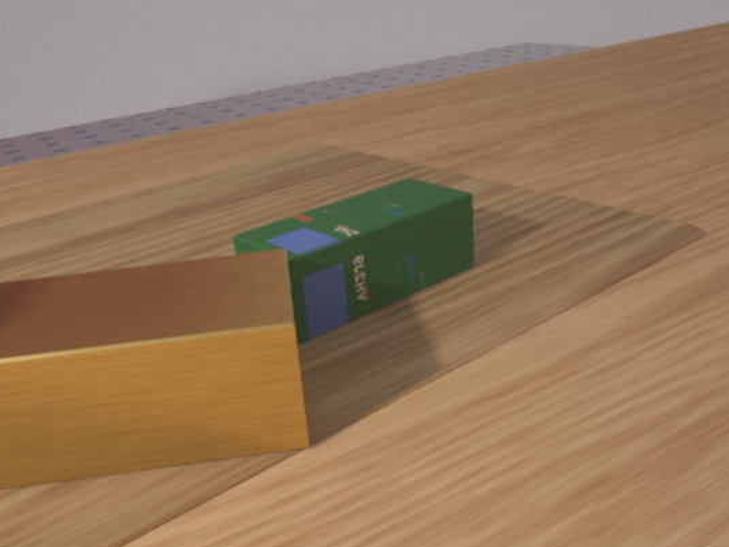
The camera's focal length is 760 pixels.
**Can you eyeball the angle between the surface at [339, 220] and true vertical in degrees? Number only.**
90

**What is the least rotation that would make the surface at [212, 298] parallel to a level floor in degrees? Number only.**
0

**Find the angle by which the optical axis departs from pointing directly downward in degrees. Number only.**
67

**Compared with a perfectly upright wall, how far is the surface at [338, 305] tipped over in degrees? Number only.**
0

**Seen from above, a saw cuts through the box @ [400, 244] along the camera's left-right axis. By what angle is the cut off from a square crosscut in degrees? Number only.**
52

